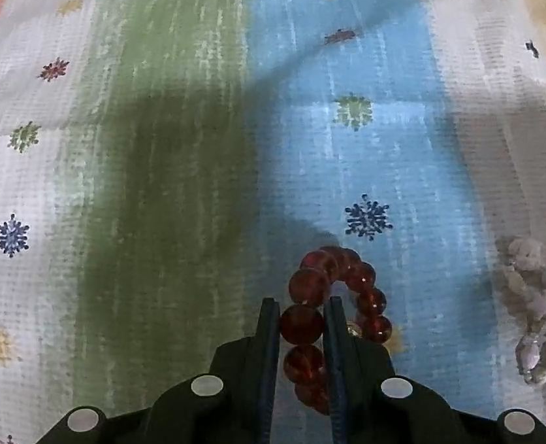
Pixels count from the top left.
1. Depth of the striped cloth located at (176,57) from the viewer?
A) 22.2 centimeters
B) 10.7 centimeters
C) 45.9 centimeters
A
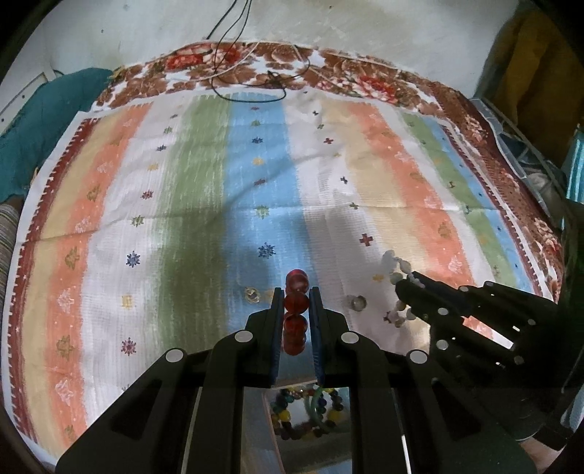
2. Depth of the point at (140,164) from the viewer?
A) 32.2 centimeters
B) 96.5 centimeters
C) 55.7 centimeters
A
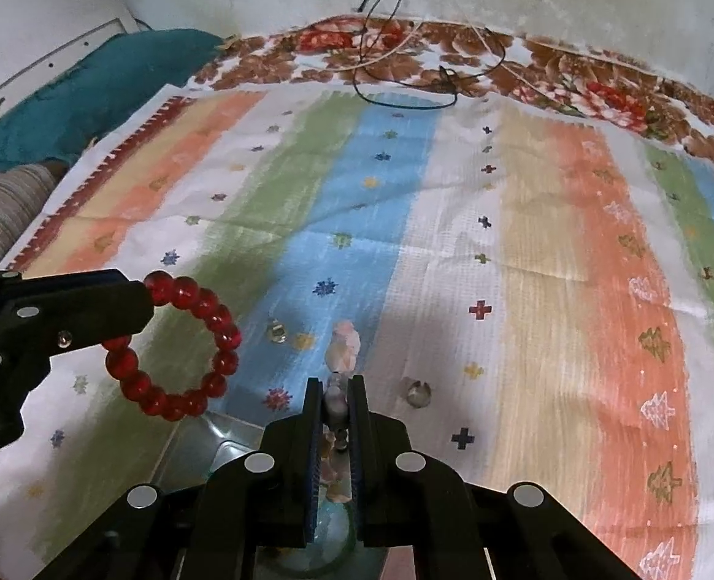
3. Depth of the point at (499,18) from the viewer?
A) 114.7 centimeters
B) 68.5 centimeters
B
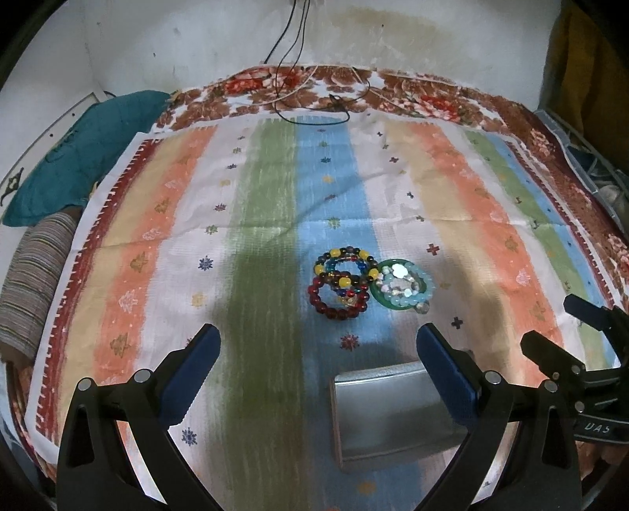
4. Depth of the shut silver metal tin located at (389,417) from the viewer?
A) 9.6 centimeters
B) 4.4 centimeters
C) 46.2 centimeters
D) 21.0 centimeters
D
